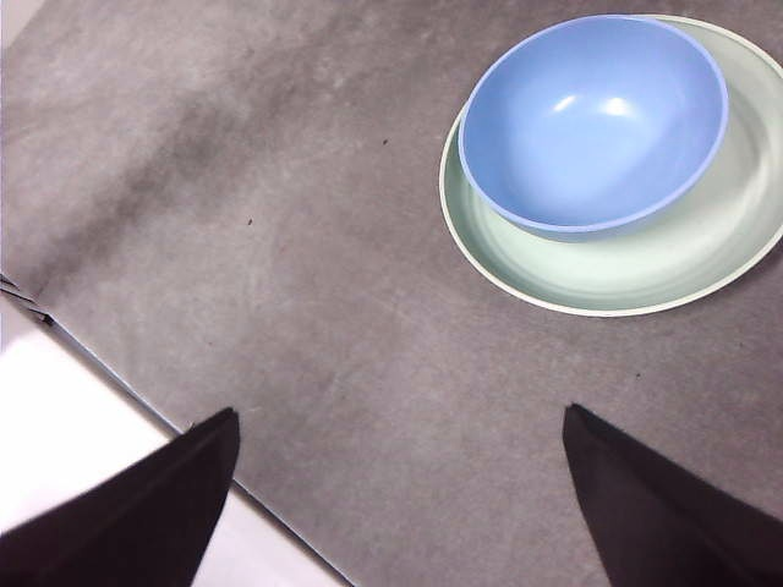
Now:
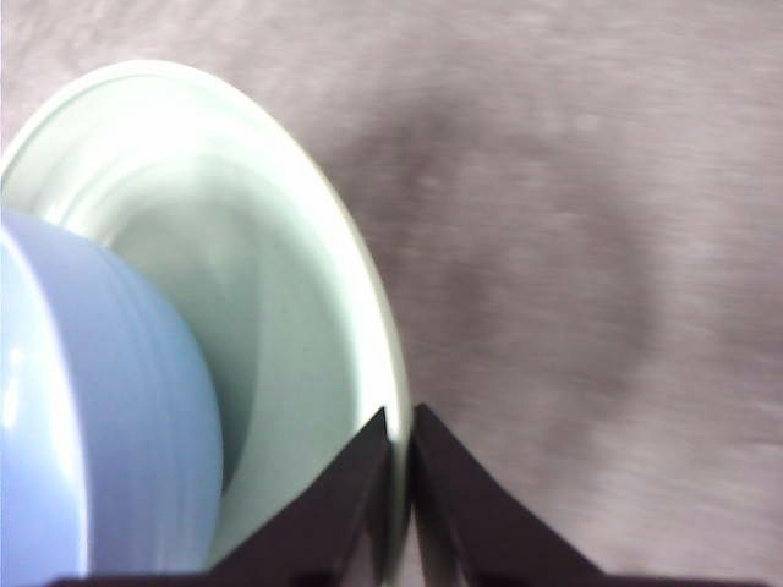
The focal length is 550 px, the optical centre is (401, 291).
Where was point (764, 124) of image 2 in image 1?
out of view
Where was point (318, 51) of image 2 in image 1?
out of view
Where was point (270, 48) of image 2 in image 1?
out of view
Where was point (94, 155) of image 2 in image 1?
out of view
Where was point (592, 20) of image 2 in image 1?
out of view
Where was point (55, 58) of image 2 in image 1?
out of view
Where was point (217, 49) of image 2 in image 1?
out of view
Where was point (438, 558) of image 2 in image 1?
on the gripper
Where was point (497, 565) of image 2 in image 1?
on the gripper
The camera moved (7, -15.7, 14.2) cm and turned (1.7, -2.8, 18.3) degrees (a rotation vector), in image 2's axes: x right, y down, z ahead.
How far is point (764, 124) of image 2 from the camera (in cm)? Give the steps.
Match in image 1: out of view, so can't triangulate
Depth ≈ 19.1 cm
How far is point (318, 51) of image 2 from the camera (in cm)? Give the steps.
Match in image 1: out of view, so can't triangulate
Depth ≈ 31.1 cm
